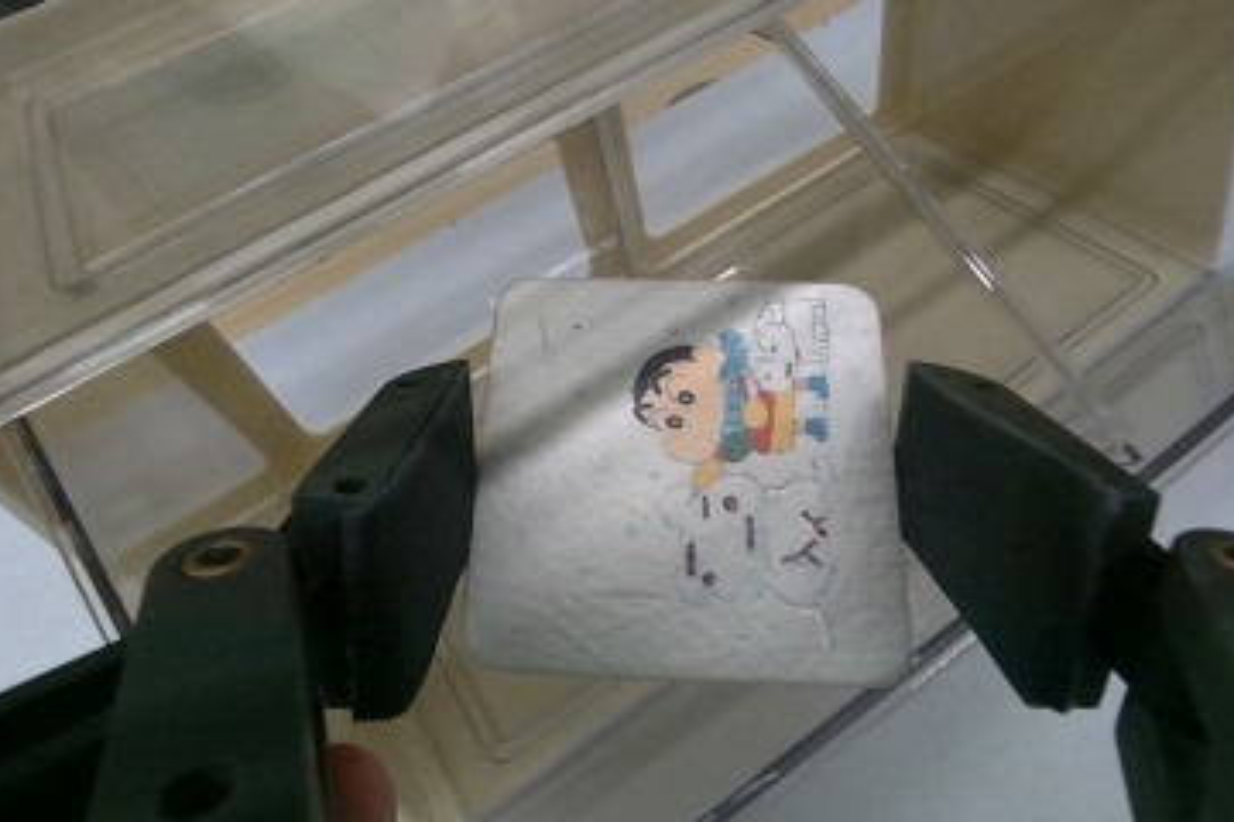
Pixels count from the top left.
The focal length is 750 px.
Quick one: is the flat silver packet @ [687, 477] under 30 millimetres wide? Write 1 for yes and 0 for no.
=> 0
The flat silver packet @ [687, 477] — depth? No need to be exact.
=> 89 millimetres
